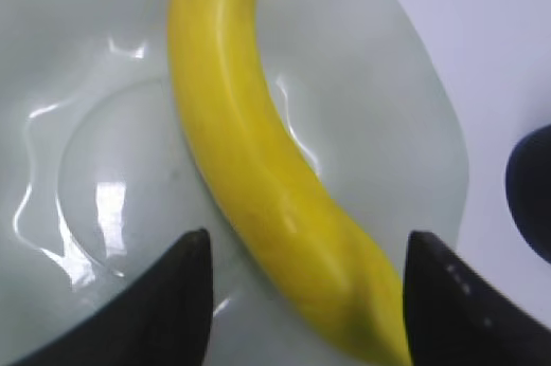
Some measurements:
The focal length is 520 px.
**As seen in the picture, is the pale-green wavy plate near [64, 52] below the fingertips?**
no

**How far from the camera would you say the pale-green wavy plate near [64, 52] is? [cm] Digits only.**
21.5

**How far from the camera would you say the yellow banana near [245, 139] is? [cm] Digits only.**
19.2

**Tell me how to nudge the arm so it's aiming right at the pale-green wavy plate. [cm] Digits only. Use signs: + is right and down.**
(-9.9, -2.8)

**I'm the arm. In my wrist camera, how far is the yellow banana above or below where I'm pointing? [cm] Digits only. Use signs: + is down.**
-0.3

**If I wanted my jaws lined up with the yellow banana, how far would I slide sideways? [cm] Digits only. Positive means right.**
-2.2

